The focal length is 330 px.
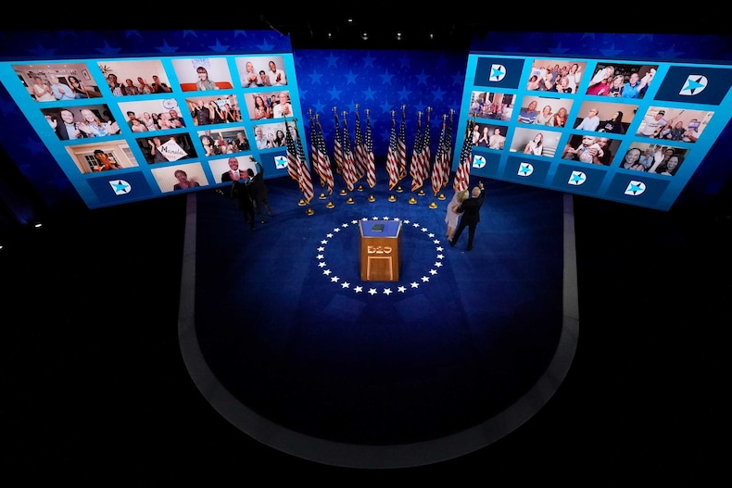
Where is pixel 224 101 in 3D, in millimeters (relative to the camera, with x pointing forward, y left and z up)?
(9471, 3942, 3997)

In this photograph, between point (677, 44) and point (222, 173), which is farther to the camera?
point (222, 173)

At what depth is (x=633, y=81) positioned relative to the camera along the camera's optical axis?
798 centimetres

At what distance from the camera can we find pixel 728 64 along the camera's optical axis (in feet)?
22.6

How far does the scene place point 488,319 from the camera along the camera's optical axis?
6.17 meters

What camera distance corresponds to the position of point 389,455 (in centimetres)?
429

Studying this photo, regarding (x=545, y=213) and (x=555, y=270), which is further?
(x=545, y=213)

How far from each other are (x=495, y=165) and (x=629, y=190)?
3748 millimetres

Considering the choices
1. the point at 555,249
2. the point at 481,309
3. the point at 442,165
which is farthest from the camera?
the point at 442,165

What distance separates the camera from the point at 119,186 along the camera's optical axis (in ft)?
31.8

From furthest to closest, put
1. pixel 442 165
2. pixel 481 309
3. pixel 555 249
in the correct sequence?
1. pixel 442 165
2. pixel 555 249
3. pixel 481 309

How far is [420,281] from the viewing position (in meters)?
7.09

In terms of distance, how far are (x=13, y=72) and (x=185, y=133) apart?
3.37 metres

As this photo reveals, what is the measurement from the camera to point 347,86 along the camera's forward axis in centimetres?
1040

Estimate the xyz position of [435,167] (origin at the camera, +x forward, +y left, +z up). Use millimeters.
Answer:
(9535, -2038, 2213)

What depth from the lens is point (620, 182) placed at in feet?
30.4

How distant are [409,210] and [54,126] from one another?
9108 mm

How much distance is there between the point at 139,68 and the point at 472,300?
9.56 meters

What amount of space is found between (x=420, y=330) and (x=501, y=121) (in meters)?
7.23

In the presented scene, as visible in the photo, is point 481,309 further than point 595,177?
No

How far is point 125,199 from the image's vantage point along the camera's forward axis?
391 inches

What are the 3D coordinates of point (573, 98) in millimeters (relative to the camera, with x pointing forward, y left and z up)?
(8795, -5570, 3896)

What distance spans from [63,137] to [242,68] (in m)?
4.74
